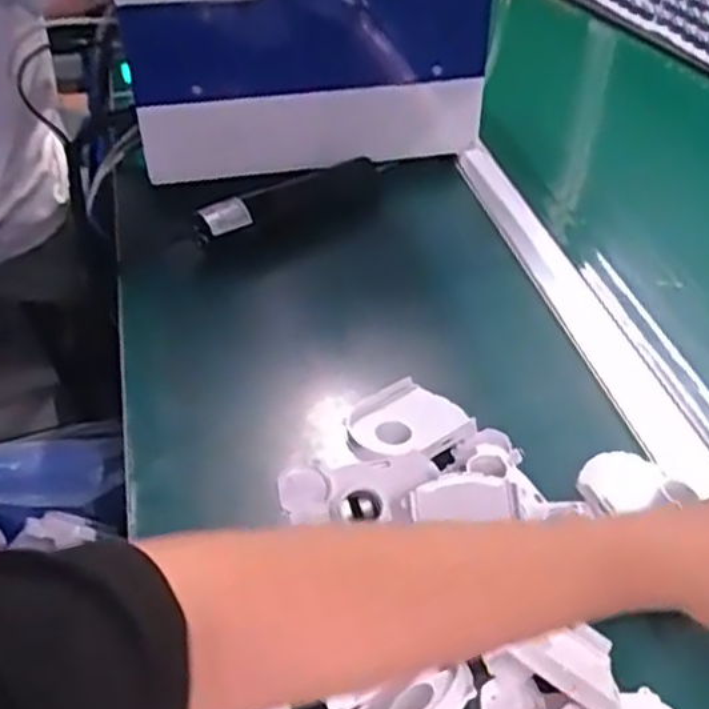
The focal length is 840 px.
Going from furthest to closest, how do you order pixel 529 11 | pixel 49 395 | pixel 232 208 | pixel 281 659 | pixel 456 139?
1. pixel 49 395
2. pixel 529 11
3. pixel 456 139
4. pixel 232 208
5. pixel 281 659

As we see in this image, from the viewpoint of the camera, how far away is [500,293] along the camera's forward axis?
76.2cm

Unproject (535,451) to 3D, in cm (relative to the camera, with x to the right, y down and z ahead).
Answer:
(15.8, 8.5, 72.7)

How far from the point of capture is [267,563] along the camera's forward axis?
31.5 cm

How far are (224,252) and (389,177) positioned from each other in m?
0.184

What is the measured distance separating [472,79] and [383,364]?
0.909 ft

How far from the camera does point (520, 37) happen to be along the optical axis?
1.456 meters

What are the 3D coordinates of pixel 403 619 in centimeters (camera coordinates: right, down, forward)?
(2.0, 10.7, 33.0)

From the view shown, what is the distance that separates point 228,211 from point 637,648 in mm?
490

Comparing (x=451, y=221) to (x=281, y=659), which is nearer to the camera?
(x=281, y=659)

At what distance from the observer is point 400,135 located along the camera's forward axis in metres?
0.841

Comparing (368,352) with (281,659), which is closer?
(281,659)

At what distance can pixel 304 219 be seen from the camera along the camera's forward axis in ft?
2.559

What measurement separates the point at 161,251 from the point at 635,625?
523mm

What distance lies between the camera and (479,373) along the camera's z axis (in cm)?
75.9

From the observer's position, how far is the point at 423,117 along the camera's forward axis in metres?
0.833

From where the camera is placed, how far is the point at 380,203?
0.802 metres

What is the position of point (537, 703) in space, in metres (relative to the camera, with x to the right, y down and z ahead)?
(0.094, 0.178, 0.410)

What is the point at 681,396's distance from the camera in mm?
635

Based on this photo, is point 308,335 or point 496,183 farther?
point 496,183

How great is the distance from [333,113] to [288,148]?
53mm

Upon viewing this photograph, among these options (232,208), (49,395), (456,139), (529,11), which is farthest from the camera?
(49,395)

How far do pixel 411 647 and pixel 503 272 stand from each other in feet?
1.586
